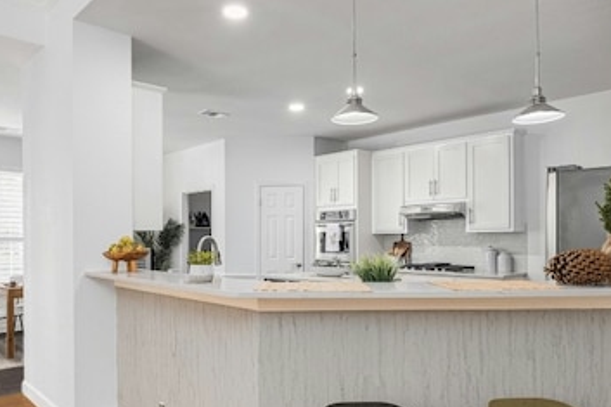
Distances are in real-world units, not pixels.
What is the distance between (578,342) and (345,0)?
7.40 feet

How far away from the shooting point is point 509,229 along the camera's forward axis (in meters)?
5.24

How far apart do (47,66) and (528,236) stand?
15.6ft

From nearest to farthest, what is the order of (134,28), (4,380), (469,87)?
(134,28) < (4,380) < (469,87)

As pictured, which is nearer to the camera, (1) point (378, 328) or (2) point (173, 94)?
(1) point (378, 328)

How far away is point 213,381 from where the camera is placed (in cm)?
242

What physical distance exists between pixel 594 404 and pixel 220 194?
549cm

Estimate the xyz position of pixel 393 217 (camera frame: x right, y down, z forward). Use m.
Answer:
(1.07, 0.20, 6.35)

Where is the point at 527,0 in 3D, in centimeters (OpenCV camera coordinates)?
(131, -119, 329)

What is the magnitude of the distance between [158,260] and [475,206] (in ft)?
14.9

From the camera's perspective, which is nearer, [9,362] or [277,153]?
[9,362]

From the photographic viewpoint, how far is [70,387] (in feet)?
10.2

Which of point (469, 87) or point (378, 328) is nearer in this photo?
point (378, 328)

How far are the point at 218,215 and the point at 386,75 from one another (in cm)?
340

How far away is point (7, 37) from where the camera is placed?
3470 mm

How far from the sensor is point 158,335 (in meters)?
2.86

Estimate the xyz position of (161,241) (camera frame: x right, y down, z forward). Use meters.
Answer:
(-2.22, 0.60, 7.54)

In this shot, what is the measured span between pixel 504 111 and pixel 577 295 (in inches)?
164

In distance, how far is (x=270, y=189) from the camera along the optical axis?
23.1 feet

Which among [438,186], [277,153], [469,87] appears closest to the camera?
[469,87]

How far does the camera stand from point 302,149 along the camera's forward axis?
7.09m

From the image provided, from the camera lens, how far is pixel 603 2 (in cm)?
333

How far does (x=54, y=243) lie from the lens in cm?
338
